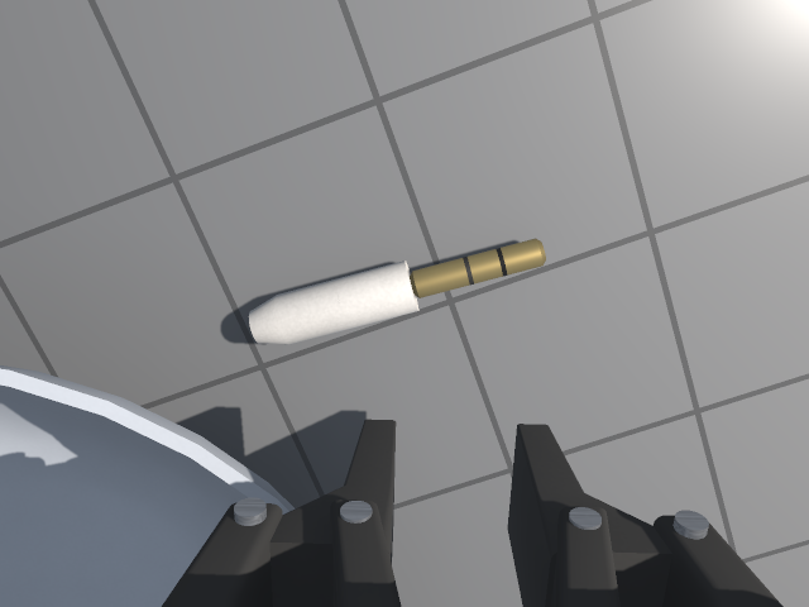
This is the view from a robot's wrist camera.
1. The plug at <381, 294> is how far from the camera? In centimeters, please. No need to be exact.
Approx. 15 centimetres.
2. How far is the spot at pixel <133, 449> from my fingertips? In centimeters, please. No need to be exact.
Approx. 8 centimetres.
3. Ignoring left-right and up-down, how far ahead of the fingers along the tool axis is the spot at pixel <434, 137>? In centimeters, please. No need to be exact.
Approx. 4 centimetres.
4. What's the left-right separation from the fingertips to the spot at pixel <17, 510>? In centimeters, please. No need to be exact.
Left 11 centimetres.
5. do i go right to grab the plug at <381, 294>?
Nope.
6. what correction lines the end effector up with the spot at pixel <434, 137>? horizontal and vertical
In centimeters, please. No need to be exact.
Left 0 centimetres / up 6 centimetres.
